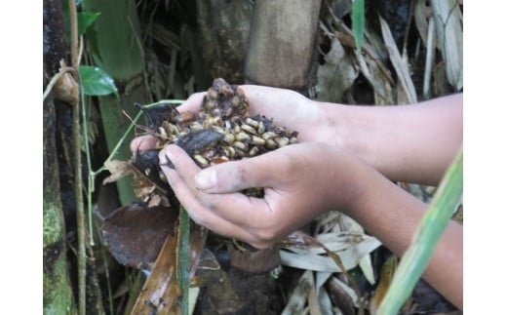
(1) More than 60 in between the camera and the wilted leaf at pixel column 328, row 261? Write 1 for yes and 0 for no.
Solution: 0
(2) More than 70 in between the camera and the spot at pixel column 207, row 27? Write 1 for yes and 0 for no.
Solution: 0
(3) More than 39 in between the camera and the spot at pixel column 337, row 188? Write 1 for yes and 0 for no.
Solution: 0
(4) More than 61 in between the camera and the spot at pixel column 416, row 112? Write 1 for yes and 0 for no.
Solution: 0
(5) More than 65 in between the camera and the spot at pixel column 281, row 140? Write 1 for yes and 0 for no.
Solution: 0
(6) Quick check: how far is the spot at pixel column 207, row 27 from the wilted leaf at pixel column 328, row 261 in inches? Use a full sentence.
Solution: The direct distance between the spot at pixel column 207, row 27 and the wilted leaf at pixel column 328, row 261 works out to 9.8 in.
